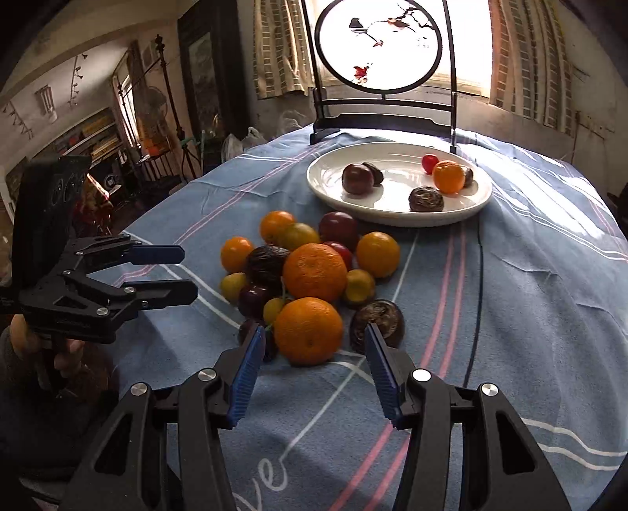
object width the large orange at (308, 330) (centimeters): 4.2
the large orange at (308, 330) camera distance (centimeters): 13.3
